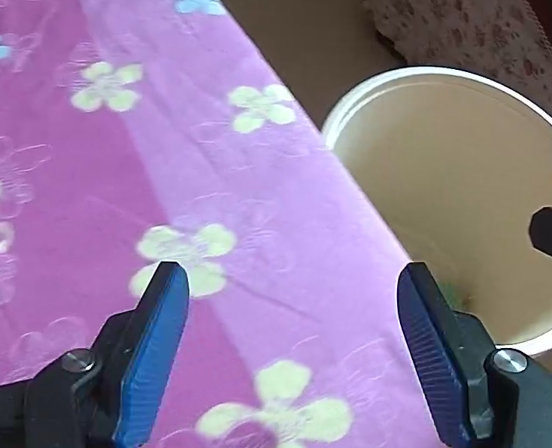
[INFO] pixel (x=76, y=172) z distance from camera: 0.194 m
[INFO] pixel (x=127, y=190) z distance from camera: 0.192 m
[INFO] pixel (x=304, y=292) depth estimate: 0.181 m
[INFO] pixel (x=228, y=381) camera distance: 0.159 m
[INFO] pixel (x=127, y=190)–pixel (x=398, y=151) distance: 0.326 m
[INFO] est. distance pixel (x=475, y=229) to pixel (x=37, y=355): 0.481 m
